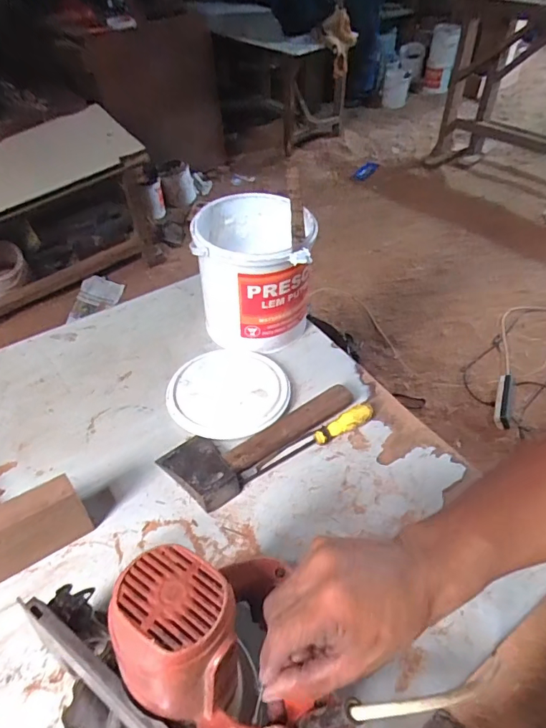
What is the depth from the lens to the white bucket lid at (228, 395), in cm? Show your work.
Edge pixels: (165, 396), (291, 396)
Real size across the line of sight ≈ 18.8 cm
Size in pixels = 291 - 165 = 126 px
Focal length ≈ 470 px
Distance = focal length * real size / size in pixels = 470 * 18.8 / 126 = 70.1 cm
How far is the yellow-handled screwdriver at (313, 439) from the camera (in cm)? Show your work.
Edge pixels: (240, 479), (372, 408)
Real size across the line of sight ≈ 20.6 cm
Size in pixels = sqrt((372 - 240)^2 + (479 - 408)^2) = 150 px
Distance = focal length * real size / size in pixels = 470 * 20.6 / 150 = 64.5 cm
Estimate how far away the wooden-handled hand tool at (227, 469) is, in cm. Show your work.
Edge pixels: (181, 487), (344, 385)
Real size across the line of sight ≈ 26.5 cm
Size in pixels = sqrt((344 - 181)^2 + (487 - 385)^2) = 192 px
Distance = focal length * real size / size in pixels = 470 * 26.5 / 192 = 64.9 cm
